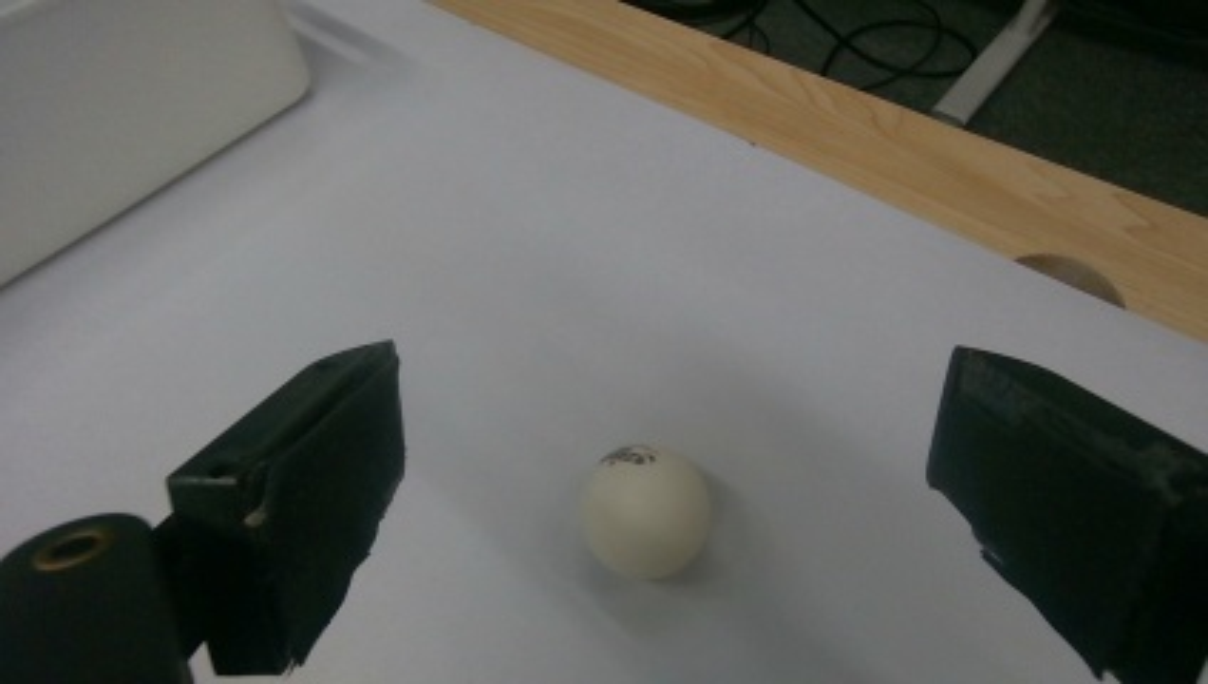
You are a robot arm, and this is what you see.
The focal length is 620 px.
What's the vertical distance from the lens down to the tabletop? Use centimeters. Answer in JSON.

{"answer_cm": 21.1}

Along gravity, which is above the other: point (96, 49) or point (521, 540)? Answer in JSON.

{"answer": "point (96, 49)"}

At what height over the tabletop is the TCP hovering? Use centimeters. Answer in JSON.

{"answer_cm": 11.3}

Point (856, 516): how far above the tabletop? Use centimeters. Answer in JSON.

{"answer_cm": 0.0}

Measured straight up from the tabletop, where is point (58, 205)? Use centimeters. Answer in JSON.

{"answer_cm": 2.4}

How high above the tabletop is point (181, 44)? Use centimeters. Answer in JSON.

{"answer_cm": 5.8}

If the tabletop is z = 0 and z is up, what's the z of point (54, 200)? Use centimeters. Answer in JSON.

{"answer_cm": 2.6}

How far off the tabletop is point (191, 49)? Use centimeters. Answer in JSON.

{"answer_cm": 5.4}

